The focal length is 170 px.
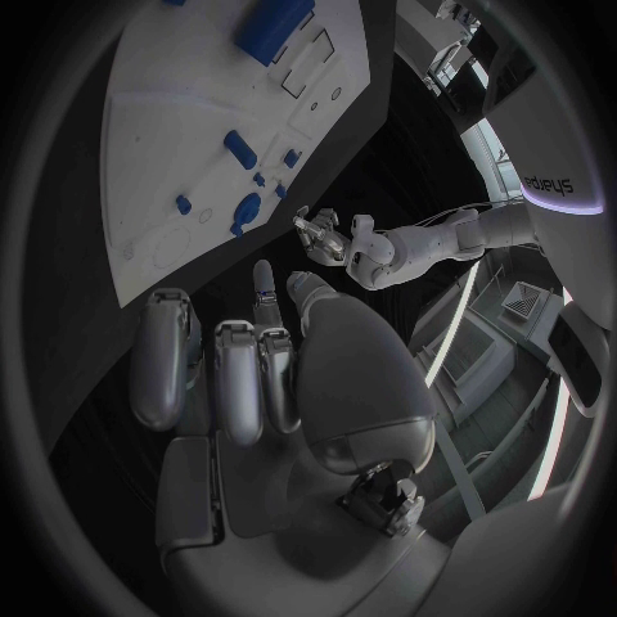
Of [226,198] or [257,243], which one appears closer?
[226,198]

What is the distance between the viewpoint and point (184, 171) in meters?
0.119

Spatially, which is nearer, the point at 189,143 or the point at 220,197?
the point at 189,143

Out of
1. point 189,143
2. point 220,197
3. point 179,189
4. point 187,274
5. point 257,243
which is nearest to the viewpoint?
point 189,143

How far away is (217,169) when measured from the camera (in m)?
0.157

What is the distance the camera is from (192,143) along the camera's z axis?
10.3cm

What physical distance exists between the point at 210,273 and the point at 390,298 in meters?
1.036

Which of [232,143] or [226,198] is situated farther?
[226,198]

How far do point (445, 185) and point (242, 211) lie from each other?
1.565m

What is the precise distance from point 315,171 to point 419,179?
1.117 metres

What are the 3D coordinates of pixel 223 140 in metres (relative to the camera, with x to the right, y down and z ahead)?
(-0.080, -0.131, 0.129)

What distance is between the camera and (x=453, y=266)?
111.0 centimetres

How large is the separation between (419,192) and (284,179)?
127.1cm

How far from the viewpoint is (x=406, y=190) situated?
1059 mm

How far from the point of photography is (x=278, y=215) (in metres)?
0.506

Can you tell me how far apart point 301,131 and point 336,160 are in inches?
13.50

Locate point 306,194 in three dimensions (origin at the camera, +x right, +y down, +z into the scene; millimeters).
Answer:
(10, -321, 567)

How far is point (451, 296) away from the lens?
7.692 feet

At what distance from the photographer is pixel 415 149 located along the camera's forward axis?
94.1 cm

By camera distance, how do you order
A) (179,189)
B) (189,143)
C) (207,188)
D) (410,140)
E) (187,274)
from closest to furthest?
(189,143) < (179,189) < (207,188) < (187,274) < (410,140)

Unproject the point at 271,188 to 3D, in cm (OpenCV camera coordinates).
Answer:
(-6.7, -20.1, 32.9)

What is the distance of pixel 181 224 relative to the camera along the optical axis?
0.184 m

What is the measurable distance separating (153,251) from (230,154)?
0.135m
